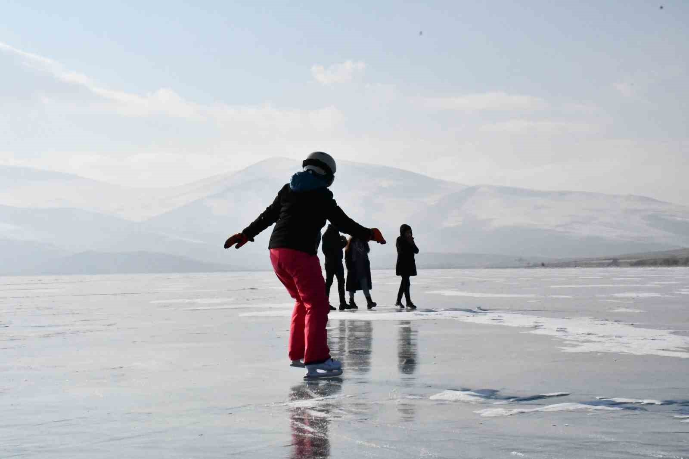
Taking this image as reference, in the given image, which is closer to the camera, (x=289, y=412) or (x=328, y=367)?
(x=289, y=412)

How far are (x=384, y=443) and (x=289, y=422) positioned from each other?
834mm

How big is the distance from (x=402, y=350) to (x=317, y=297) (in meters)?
2.13

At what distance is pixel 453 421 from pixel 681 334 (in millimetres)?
6264

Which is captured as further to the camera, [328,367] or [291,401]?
[328,367]

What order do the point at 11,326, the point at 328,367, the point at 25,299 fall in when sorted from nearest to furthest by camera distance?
the point at 328,367 → the point at 11,326 → the point at 25,299

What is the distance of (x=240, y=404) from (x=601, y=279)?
3096cm

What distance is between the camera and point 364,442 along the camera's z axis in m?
4.44

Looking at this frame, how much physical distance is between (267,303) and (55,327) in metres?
6.57

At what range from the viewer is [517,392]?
19.8 feet

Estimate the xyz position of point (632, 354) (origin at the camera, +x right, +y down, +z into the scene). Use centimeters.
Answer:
(284, 123, 835)

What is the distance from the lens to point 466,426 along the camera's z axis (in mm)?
4859

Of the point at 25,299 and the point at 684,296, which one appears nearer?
the point at 684,296

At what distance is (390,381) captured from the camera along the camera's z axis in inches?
267

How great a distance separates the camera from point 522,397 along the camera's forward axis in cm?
582

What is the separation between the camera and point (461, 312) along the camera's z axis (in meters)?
14.9

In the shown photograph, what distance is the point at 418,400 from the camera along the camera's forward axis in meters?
5.82

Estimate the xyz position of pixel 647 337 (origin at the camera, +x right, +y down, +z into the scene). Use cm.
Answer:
(355, 127, 993)

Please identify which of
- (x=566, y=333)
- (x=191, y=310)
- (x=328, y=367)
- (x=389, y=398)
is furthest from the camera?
(x=191, y=310)

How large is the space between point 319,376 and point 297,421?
1.94 meters

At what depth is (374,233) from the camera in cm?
729

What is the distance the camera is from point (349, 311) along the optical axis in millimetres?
16453

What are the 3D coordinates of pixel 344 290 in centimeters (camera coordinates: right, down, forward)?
(0, 134, 1866)
